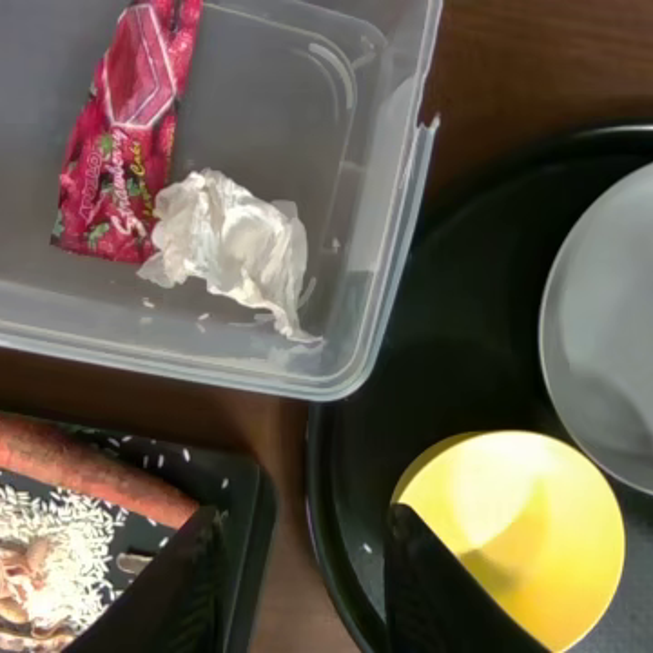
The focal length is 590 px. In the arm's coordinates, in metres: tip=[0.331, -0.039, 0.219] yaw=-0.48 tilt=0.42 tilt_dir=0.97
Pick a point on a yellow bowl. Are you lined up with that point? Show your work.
Yellow bowl: pixel (503, 488)
Spot straight below the gripper: (288, 406)
Offset right in the image ~ 0.121 m
Offset up in the image ~ -0.064 m
Image right, in the arm's axes = (cos(yaw), sin(yaw)) = (cos(-0.48), sin(-0.48)) = (0.887, -0.462)
Image up, in the arm's axes = (-sin(yaw), cos(yaw)) = (0.462, 0.887)
Move = offset right * image right + offset up * image up = 0.121 * (0.887, -0.462) + (-0.064) * (0.462, 0.887) = (0.078, -0.113) m
Target = tip + move = (0.331, -0.039) + (0.078, -0.113) = (0.409, -0.152) m
Distance to move = sqrt(0.078**2 + (-0.113)**2) = 0.137 m
Lined up (within 0.02 m)? 0.137 >= 0.02, so no
